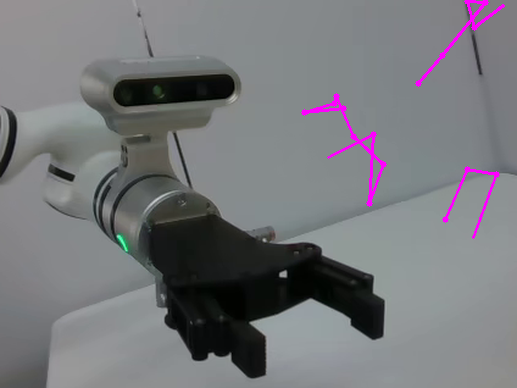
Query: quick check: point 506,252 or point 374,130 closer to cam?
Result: point 506,252
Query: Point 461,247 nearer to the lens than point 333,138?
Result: yes
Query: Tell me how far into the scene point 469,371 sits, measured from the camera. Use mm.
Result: 517
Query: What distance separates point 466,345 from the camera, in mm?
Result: 554
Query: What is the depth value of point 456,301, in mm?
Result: 632
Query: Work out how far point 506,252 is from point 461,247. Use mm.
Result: 53
